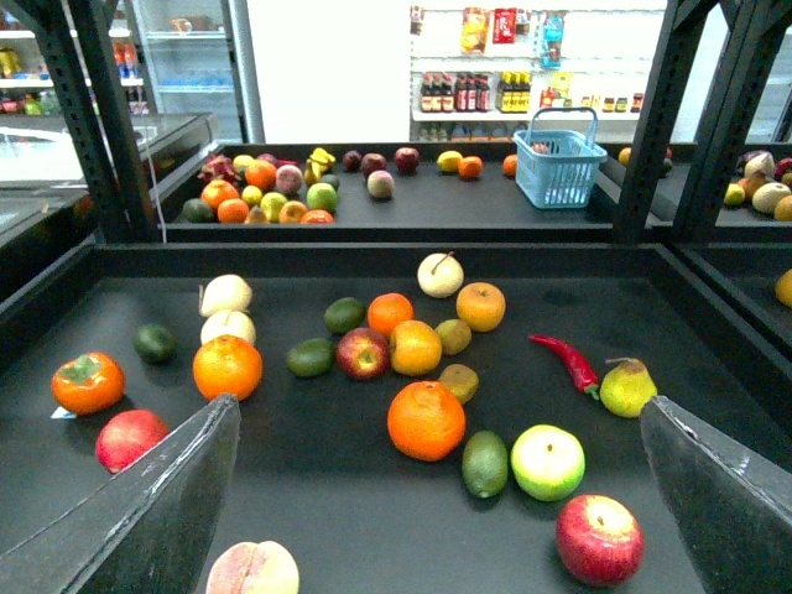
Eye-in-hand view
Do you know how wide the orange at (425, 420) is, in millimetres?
~98 mm

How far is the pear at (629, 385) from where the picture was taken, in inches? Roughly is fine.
~27 in

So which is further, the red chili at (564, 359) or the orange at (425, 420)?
the red chili

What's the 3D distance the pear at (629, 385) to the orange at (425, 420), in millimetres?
~295 mm

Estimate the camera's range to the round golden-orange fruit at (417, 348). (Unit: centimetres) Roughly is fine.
~75 cm

